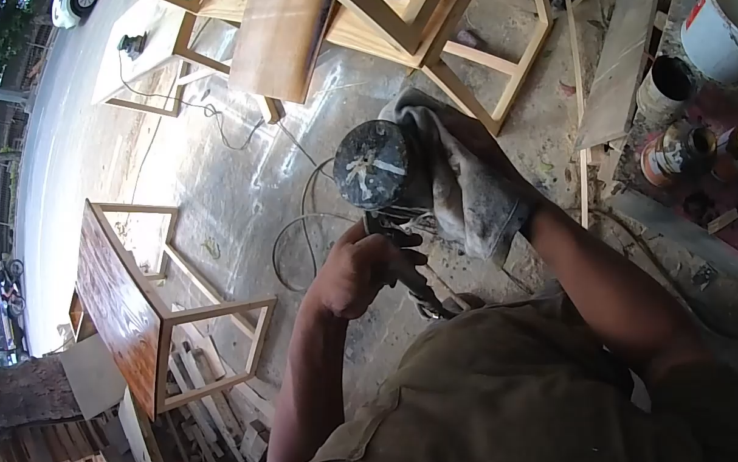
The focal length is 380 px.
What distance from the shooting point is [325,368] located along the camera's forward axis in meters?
0.39

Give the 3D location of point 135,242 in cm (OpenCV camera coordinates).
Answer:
(-194.4, 7.4, 263.4)

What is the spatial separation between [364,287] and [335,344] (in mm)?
77

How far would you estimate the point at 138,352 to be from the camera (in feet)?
4.38

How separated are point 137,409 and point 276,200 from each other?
156.4 centimetres

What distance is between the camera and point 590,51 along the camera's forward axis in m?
1.12

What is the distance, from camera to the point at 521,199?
0.31 meters

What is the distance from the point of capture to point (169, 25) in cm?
133.1

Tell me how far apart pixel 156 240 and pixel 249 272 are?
1.07 metres

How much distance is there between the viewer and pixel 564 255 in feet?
1.09

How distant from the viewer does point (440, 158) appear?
0.32 meters

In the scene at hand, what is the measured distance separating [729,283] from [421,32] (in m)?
1.49

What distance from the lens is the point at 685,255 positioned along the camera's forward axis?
1.05 meters

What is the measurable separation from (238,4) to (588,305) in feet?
4.27

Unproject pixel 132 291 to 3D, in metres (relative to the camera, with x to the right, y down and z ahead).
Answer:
(-1.029, 0.238, 1.352)

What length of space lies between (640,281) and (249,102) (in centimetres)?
212.5

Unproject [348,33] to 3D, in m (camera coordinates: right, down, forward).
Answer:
(-0.068, -0.476, 0.818)

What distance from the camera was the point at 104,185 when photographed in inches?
122.49
